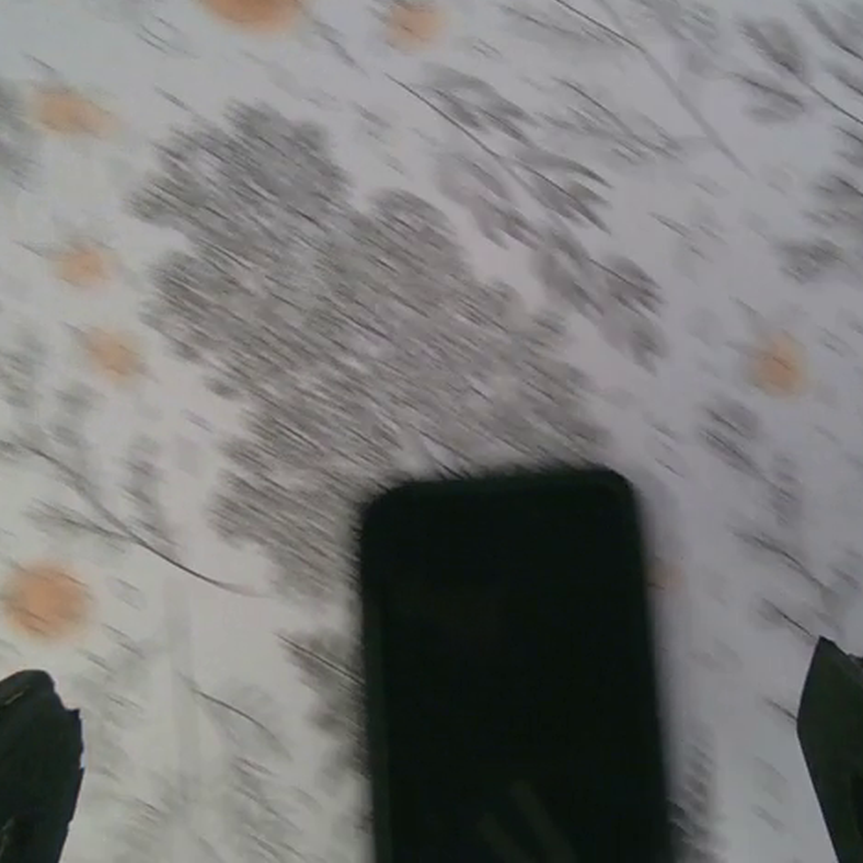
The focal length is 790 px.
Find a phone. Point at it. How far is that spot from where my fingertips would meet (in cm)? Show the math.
Where the fingertips would meet: at (453, 709), depth ~ 9.5 cm
Phone: at (517, 771), depth ~ 20.0 cm
Forward = object depth - fingertip depth = 20.0 - 9.5 = 10.5 cm
Right of the fingertips ~ 1.8 cm
Down from the fingertips ~ 5.3 cm
Straight-line distance = sqrt(forward**2 + right**2 + down**2) = sqrt(10.5**2 + 1.8**2 + 5.3**2) = 11.9 cm
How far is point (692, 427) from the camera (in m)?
0.216
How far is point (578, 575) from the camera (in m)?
0.207
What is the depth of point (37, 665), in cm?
20.5
